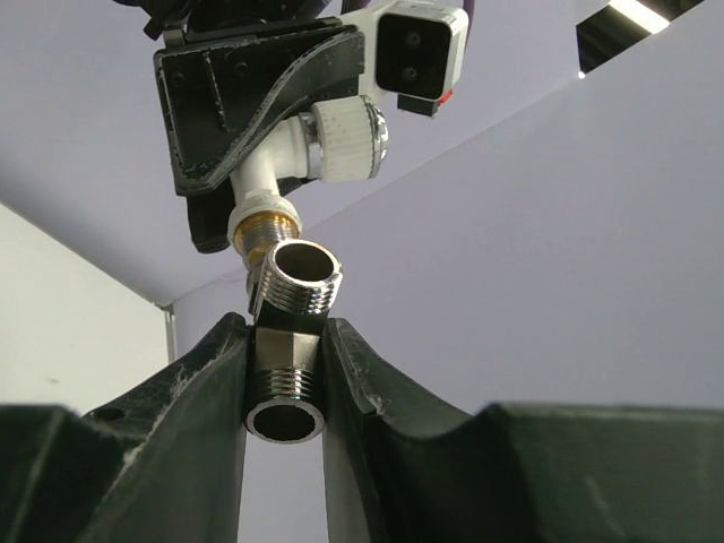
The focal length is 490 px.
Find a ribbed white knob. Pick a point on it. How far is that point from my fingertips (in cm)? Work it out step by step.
Where the fingertips would meet: at (284, 329), depth: about 14.9 cm
Ribbed white knob: at (351, 123), depth: about 21.1 cm
Ahead = object depth - fingertip depth = 21.1 - 14.9 = 6.2 cm
Right of the fingertips: about 2.8 cm
Down from the fingertips: about -8.1 cm
Straight-line distance = sqrt(ahead^2 + right^2 + down^2) = sqrt(6.2^2 + 2.8^2 + (-8.1)^2) = 10.6 cm
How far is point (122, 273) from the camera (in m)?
1.008
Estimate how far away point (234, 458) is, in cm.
10.9
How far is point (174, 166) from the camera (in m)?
0.189
